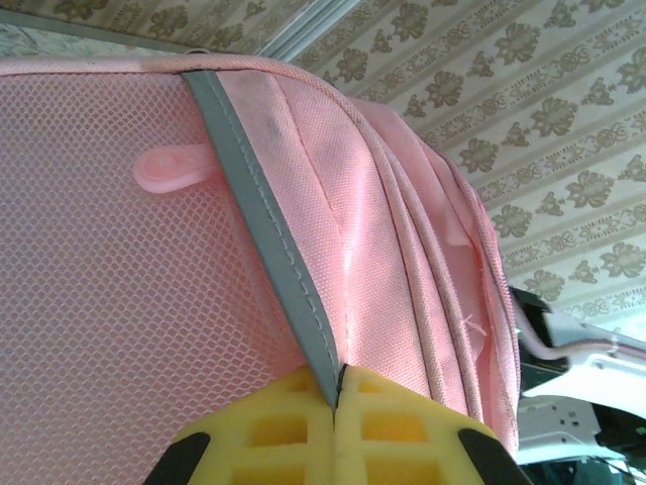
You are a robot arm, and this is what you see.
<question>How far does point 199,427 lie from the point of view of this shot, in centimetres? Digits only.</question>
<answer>6.6</answer>
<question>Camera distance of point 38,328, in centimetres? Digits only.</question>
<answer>10.1</answer>
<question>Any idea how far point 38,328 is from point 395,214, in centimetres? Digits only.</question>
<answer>10.8</answer>
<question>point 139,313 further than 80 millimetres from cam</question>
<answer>Yes.</answer>
